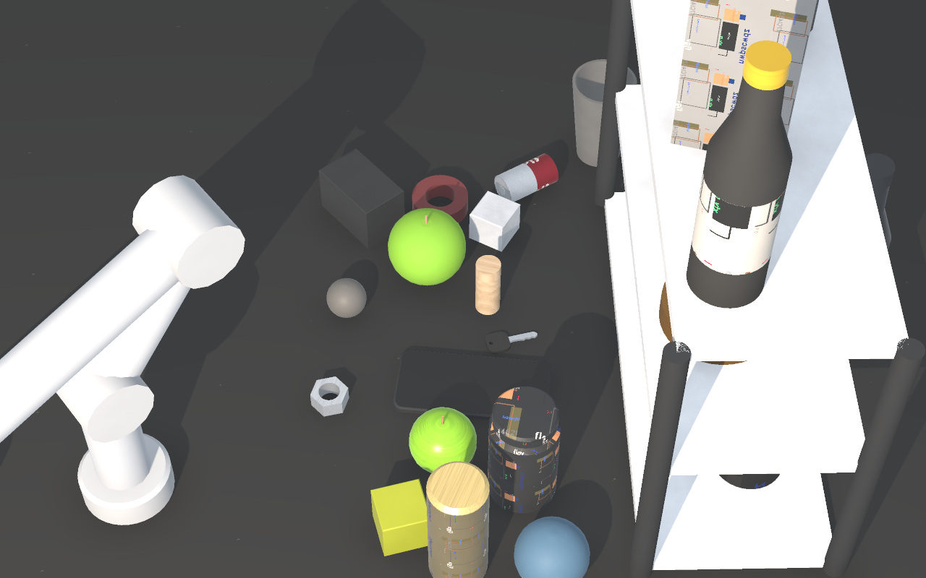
**Distance of the jar seen at [524, 449] relative to the key seen at [505, 341]?
[A] 0.42 meters
[B] 0.22 meters**
[B] 0.22 meters

**Distance of the spot at pixel [385, 192] relative to the bottle seen at [743, 186]?
[A] 0.61 meters
[B] 0.91 meters**
[A] 0.61 meters

**Distance of the spot at pixel [148, 272] relative to the spot at pixel [119, 258]?**
0.03 meters

**Distance of the spot at pixel [626, 537] relative to the spot at pixel [534, 568]?
[A] 0.06 meters
[B] 0.12 meters
[C] 0.25 meters
[D] 0.03 meters**
[B] 0.12 meters

